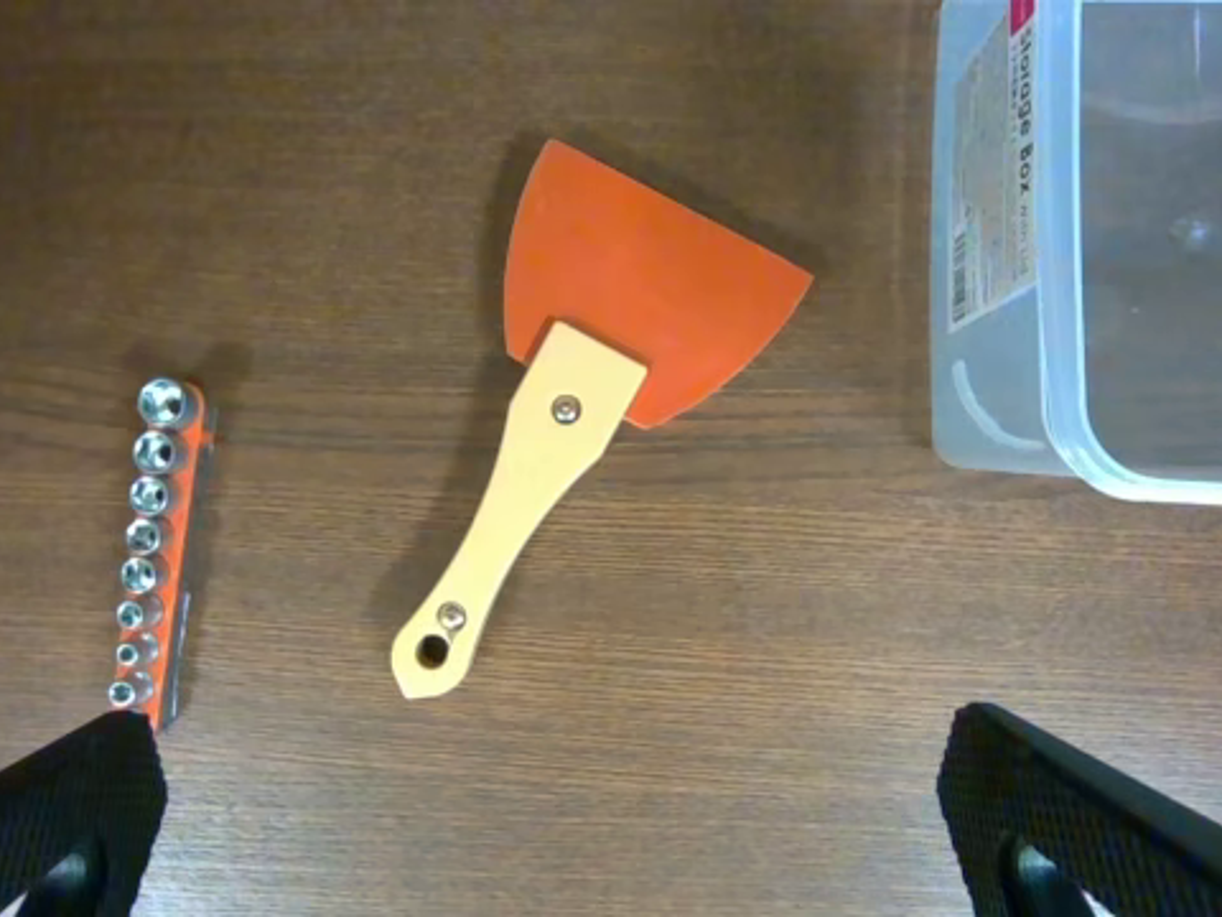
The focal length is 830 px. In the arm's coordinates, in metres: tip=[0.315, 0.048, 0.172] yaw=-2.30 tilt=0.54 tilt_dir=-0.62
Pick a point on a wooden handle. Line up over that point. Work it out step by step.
Wooden handle: pixel (574, 396)
Going straight down, the gripper lands at: (587, 604)
Gap right in the image ≈ -0.004 m
Gap up in the image ≈ 0.068 m
Image right, in the arm's axes = (cos(yaw), sin(yaw)) = (cos(-2.30), sin(-2.30)) = (-0.666, -0.746)
Image up, in the arm's axes = (-sin(yaw), cos(yaw)) = (0.746, -0.666)
Move = gap right × image right + gap up × image up = -0.004 × (-0.666, -0.746) + 0.068 × (0.746, -0.666) = (0.053, -0.042) m
Target = tip + move = (0.315, 0.048) + (0.053, -0.042) = (0.368, 0.006) m
Length of the move = √(0.053² + (-0.042)²) = 0.068 m
Lined up before moving (within 0.02 m)? 0.068 ≥ 0.02, so no
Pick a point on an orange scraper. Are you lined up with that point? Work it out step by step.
Orange scraper: pixel (647, 301)
Going straight down, the gripper lands at: (587, 604)
Gap right in the image ≈ 0.020 m
Gap up in the image ≈ 0.098 m
Image right, in the arm's axes = (cos(yaw), sin(yaw)) = (cos(-2.30), sin(-2.30)) = (-0.666, -0.746)
Image up, in the arm's axes = (-sin(yaw), cos(yaw)) = (0.746, -0.666)
Move = gap right × image right + gap up × image up = 0.020 × (-0.666, -0.746) + 0.098 × (0.746, -0.666) = (0.060, -0.080) m
Target = tip + move = (0.315, 0.048) + (0.060, -0.080) = (0.375, -0.032) m
Length of the move = √(0.060² + (-0.080)²) = 0.100 m
Lined up (within 0.02 m)? 0.100 ≥ 0.02, so no
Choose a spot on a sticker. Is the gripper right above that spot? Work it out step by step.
Sticker: pixel (994, 149)
Going straight down, the gripper lands at: (587, 604)
Gap right in the image ≈ 0.109 m
Gap up in the image ≈ 0.127 m
Image right, in the arm's axes = (cos(yaw), sin(yaw)) = (cos(-2.30), sin(-2.30)) = (-0.666, -0.746)
Image up, in the arm's axes = (-sin(yaw), cos(yaw)) = (0.746, -0.666)
Move = gap right × image right + gap up × image up = 0.109 × (-0.666, -0.746) + 0.127 × (0.746, -0.666) = (0.022, -0.166) m
Target = tip + move = (0.315, 0.048) + (0.022, -0.166) = (0.337, -0.118) m
Length of the move = √(0.022² + (-0.166)²) = 0.167 m
Lined up (within 0.02 m)? 0.167 ≥ 0.02, so no
